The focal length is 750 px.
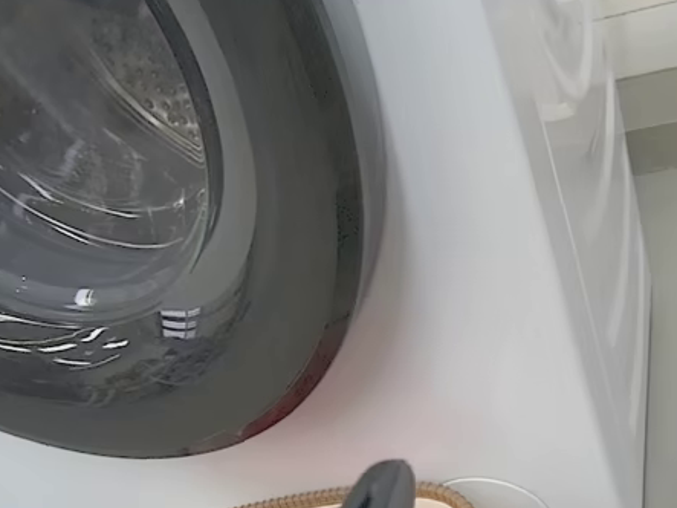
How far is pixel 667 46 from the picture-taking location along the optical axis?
1.197m

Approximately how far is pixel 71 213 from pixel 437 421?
28.6cm

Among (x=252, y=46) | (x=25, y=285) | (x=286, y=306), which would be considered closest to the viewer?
(x=252, y=46)

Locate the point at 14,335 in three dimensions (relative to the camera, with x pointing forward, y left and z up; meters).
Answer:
(0.567, 0.212, -0.059)

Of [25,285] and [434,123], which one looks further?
[25,285]

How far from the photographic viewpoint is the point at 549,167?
42.9cm

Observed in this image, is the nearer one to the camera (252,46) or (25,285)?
(252,46)

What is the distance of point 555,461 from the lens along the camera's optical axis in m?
0.495

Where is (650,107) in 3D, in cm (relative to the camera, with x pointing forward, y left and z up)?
(112.3, -47.5, 23.1)

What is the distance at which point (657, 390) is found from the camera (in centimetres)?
69.7

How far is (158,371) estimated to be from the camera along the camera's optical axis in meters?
0.516

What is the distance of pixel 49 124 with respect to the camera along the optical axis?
544 millimetres

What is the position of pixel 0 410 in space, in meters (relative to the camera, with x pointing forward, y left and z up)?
(0.590, 0.233, -0.114)

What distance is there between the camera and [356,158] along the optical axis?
1.255 feet

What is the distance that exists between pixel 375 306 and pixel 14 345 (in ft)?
0.830

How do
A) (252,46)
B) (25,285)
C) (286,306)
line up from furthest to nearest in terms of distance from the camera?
(25,285) > (286,306) > (252,46)

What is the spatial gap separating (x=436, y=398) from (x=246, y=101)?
227 mm

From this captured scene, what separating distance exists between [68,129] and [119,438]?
20.7 centimetres

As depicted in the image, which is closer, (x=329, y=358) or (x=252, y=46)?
(x=252, y=46)

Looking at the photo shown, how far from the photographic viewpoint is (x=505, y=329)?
17.83 inches

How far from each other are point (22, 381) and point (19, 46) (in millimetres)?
216

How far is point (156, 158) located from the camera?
1.700 ft

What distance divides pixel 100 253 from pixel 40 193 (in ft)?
0.180
